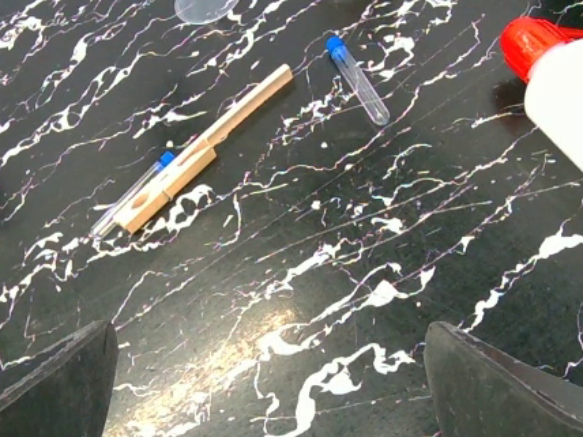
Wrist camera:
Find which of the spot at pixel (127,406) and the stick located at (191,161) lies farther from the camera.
The stick located at (191,161) is further.
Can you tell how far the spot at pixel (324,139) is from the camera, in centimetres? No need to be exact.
That's 40 cm.
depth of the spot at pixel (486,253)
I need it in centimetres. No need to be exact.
I'd say 33 cm.
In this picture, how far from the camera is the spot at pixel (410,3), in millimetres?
It's about 436 mm away.
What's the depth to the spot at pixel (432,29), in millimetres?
It's about 419 mm away.
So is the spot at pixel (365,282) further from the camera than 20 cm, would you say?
Yes.
